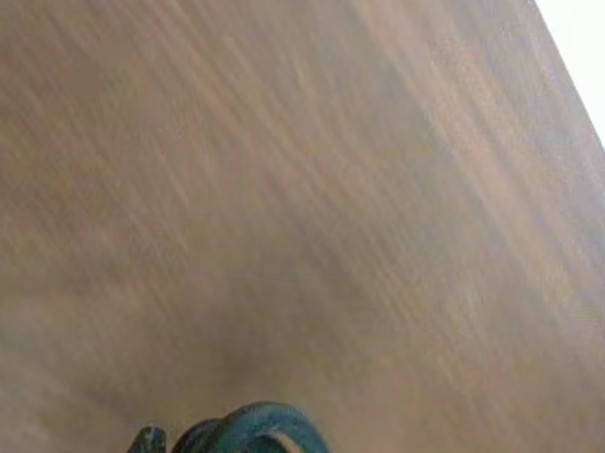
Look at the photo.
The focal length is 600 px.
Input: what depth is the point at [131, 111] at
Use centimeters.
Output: 23.6 cm.
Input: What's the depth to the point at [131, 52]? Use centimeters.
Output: 23.5 cm.
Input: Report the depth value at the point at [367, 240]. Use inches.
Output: 13.2 in.
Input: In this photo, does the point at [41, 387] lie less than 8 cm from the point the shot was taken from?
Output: No.
